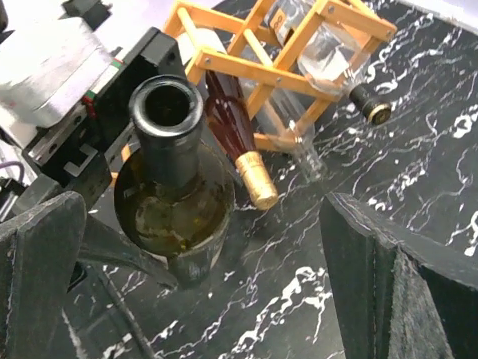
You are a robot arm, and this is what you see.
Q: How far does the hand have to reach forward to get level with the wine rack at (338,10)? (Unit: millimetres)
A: 355 millimetres
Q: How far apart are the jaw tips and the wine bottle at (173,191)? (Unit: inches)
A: 3.0 inches
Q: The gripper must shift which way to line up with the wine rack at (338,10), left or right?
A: right
